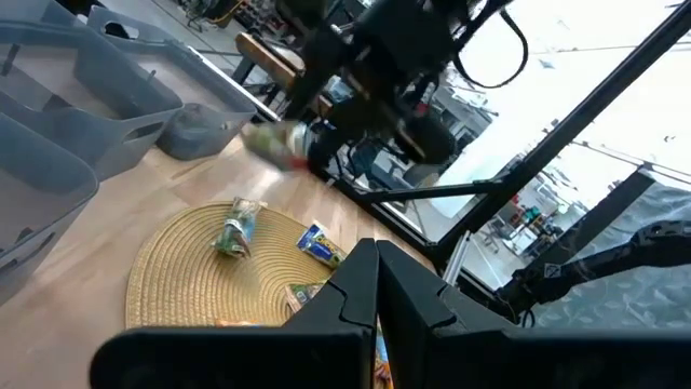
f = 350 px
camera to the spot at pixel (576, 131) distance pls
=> 67.2 cm
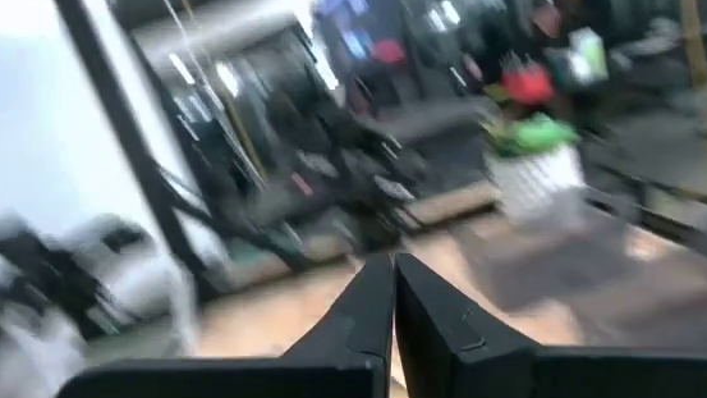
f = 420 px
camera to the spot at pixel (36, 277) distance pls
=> 75.8 cm
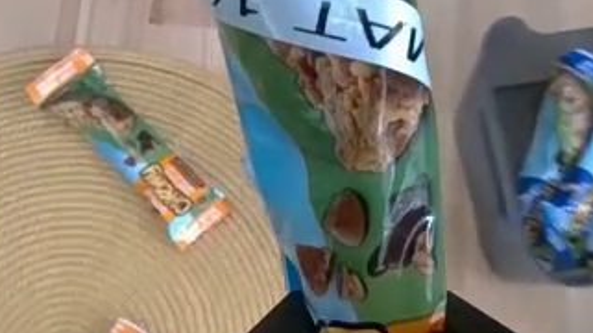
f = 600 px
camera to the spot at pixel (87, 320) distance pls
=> 33.4 cm
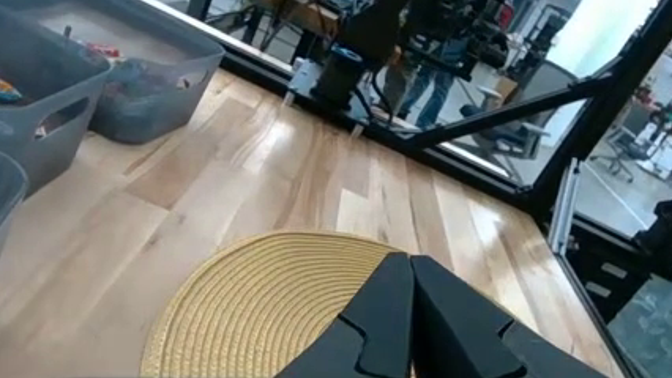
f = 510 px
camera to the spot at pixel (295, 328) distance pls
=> 34.7 cm
